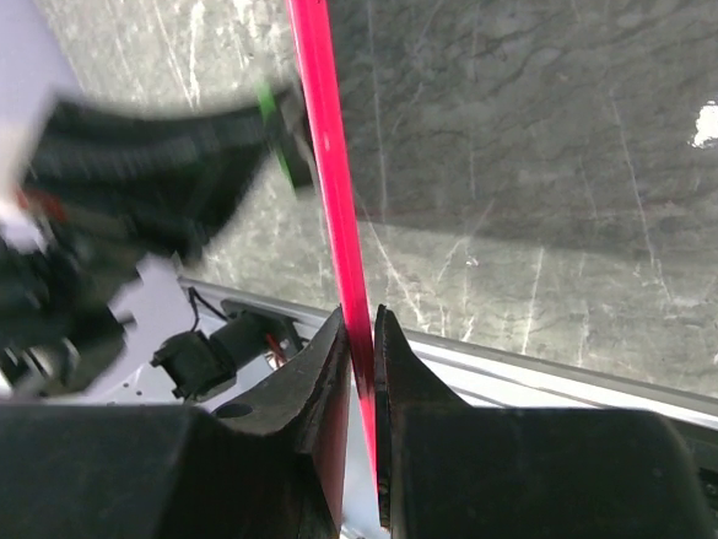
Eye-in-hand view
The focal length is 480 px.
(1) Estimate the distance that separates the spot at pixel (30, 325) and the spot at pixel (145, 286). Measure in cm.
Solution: 62.4 centimeters
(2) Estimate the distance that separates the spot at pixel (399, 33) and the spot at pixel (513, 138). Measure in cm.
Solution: 9.1 centimeters
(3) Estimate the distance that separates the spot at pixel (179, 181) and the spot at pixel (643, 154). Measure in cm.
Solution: 22.7 centimeters
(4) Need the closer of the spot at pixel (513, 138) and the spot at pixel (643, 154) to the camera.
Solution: the spot at pixel (643, 154)
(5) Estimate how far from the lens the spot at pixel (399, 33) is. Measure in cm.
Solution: 27.3 centimeters
